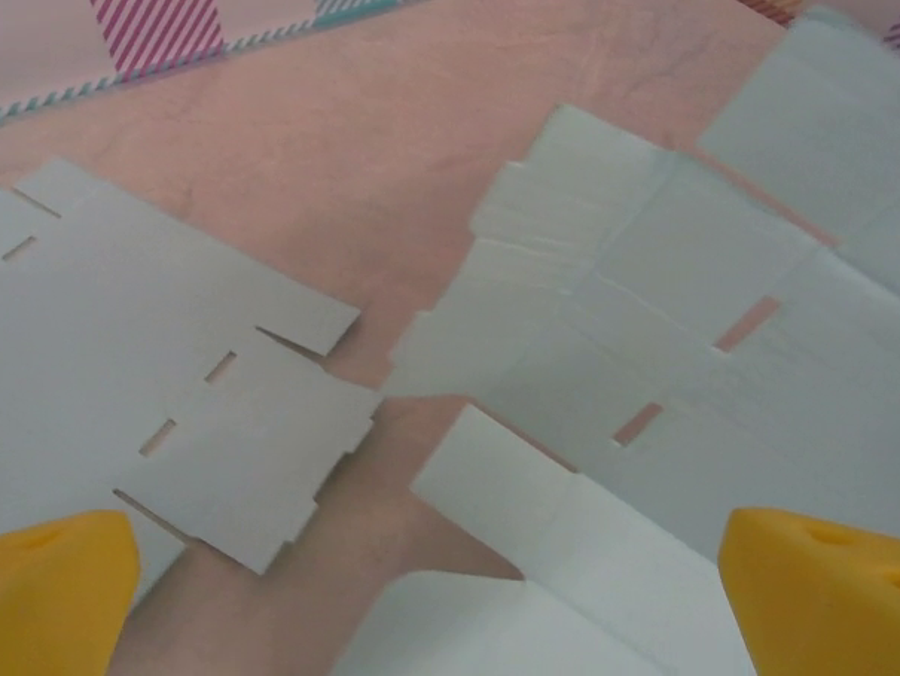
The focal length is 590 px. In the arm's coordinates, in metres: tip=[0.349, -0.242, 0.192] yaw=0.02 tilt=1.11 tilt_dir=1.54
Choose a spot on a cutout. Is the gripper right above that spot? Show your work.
Cutout: at (155, 441)
Going straight down, the gripper lands at: (390, 651)
Error right in the image ≈ -0.111 m
Error up in the image ≈ 0.094 m
Image right, in the arm's axes = (cos(yaw), sin(yaw)) = (cos(0.02), sin(0.02)) = (1.000, 0.020)
Image up, in the arm's axes = (-sin(yaw), cos(yaw)) = (-0.020, 1.000)
Move = error right · image right + error up · image up = -0.111 · (1.000, 0.020) + 0.094 · (-0.020, 1.000) = (-0.113, 0.092) m
Target = tip + move = (0.349, -0.242) + (-0.113, 0.092) = (0.236, -0.150) m
Length of the move = √((-0.113)² + 0.092²) = 0.146 m
Lined up (within 0.02 m)? 0.146 ≥ 0.02, so no
